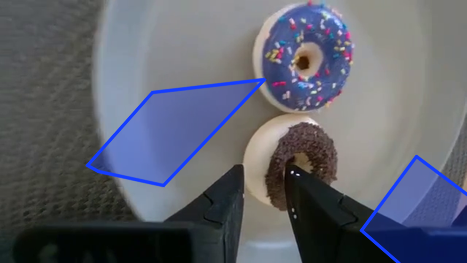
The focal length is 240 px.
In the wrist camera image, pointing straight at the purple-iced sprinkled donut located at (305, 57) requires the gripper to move up.
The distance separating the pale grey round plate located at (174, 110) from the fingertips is 5.0 cm.
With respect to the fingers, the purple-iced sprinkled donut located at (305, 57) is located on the right.
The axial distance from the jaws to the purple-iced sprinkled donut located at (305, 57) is 2.3 cm.
